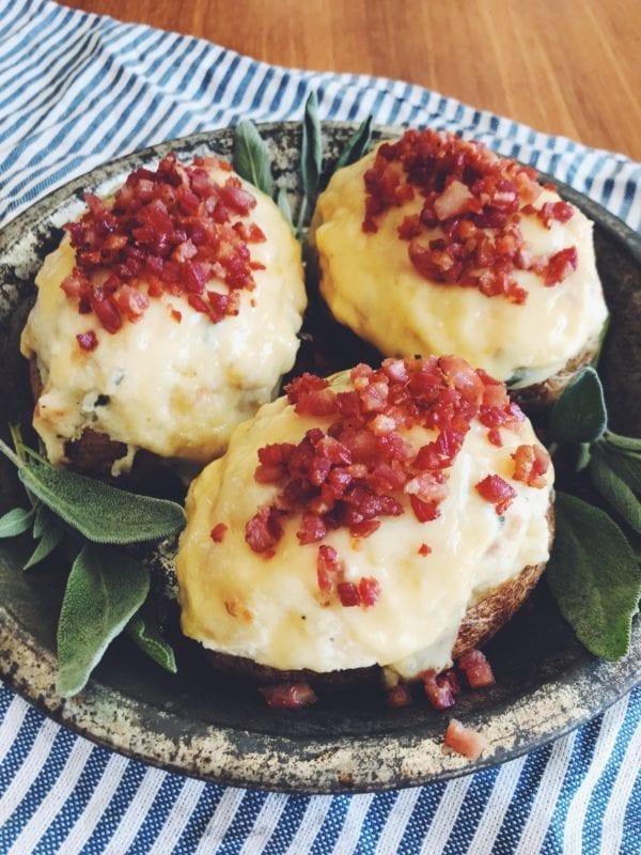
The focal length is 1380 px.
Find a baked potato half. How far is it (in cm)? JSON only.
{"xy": [365, 527], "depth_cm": 36.8}
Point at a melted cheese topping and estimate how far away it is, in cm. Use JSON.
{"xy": [388, 556], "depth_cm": 37.0}
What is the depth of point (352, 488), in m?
0.372
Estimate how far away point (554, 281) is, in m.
0.435
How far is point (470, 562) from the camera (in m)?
0.373
